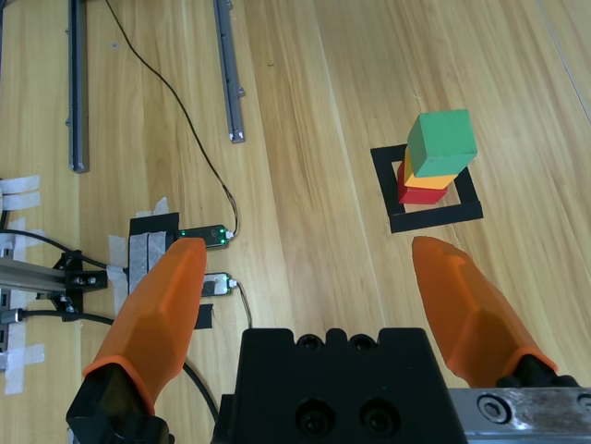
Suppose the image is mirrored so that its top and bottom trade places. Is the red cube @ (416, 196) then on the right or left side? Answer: right
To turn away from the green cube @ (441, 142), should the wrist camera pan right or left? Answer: left
